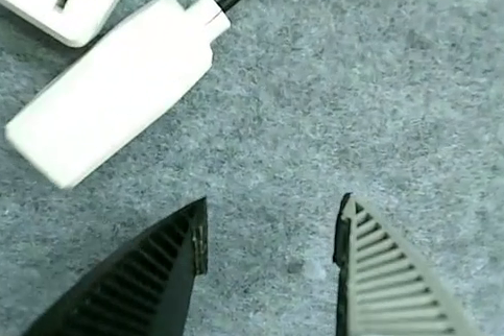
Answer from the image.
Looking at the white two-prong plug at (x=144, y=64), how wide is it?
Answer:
0.021 meters
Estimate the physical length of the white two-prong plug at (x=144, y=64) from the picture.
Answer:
0.055 meters
